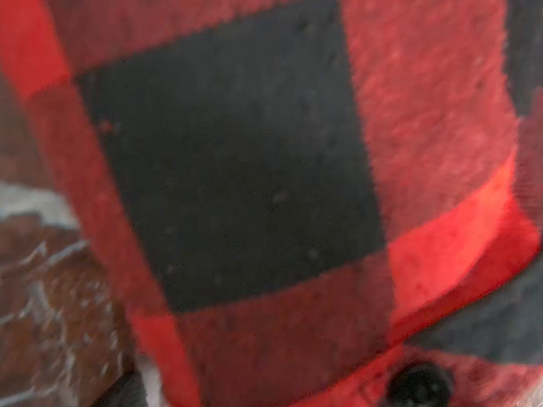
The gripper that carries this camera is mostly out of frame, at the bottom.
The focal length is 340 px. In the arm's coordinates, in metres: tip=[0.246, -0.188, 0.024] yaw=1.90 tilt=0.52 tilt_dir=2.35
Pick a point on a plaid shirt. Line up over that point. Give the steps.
Plaid shirt: at (384, 117)
Where the gripper would land: (273, 393)
Offset right in the picture ≈ 0.004 m
Offset up in the picture ≈ 0.070 m
Picture right, in the arm's axes = (cos(yaw), sin(yaw)) = (cos(1.90), sin(1.90)) = (-0.323, 0.946)
Picture up, in the arm's axes = (-sin(yaw), cos(yaw)) = (-0.946, -0.323)
Move = offset right * picture right + offset up * picture up = 0.004 * (-0.323, 0.946) + 0.070 * (-0.946, -0.323) = (-0.068, -0.019) m
Goal = tip + move = (0.246, -0.188) + (-0.068, -0.019) = (0.178, -0.207) m
Length of the move = sqrt((-0.068)^2 + (-0.019)^2) = 0.071 m
Lined up to begin with (within 0.02 m)? 0.071 >= 0.02, so no
